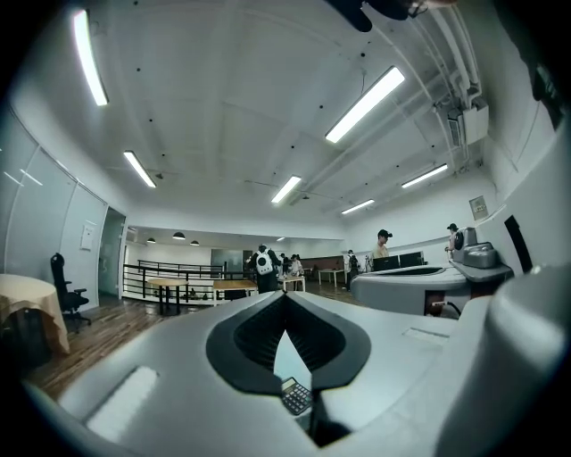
Depth of the surface at (327, 154) from the viewer, in m? Tell me briefly. -> Relative to the camera, the surface at (327, 154) sits at a depth of 2.81 m.
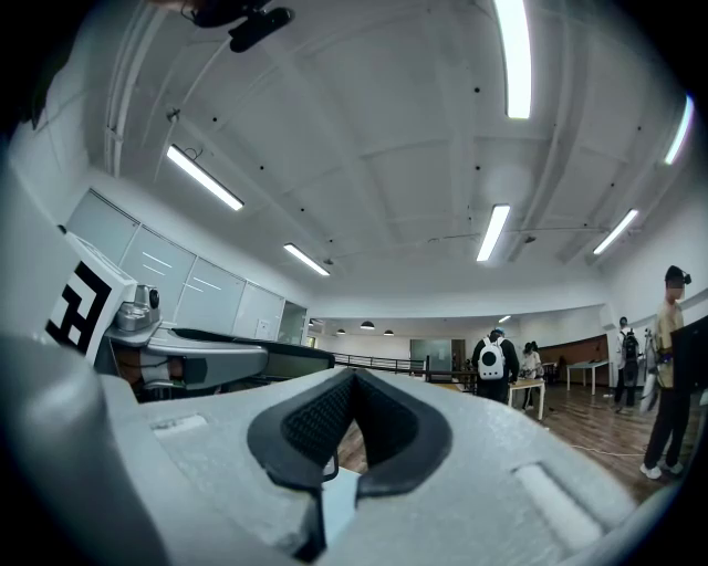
Depth of the surface at (344, 154) from the viewer, in m? Tell me briefly. -> Relative to the camera, the surface at (344, 154) sits at a depth of 1.94 m.
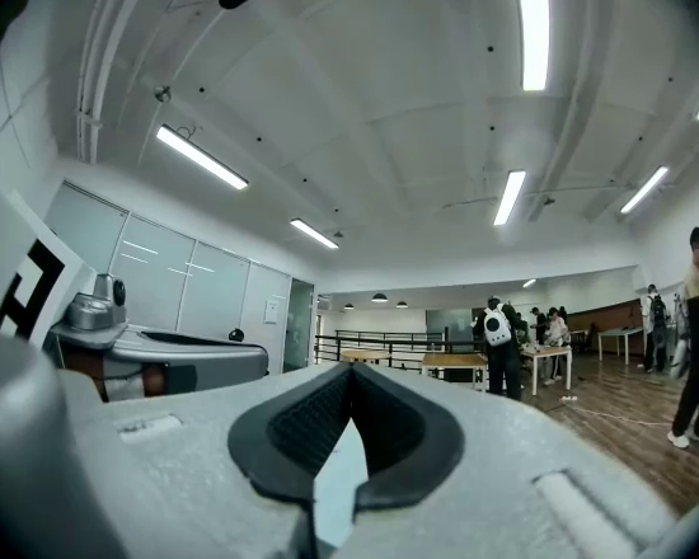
Depth of the surface at (191, 226) from the viewer, in m? Tell me briefly. -> Relative to the camera, the surface at (191, 226) sits at a depth of 2.39 m.
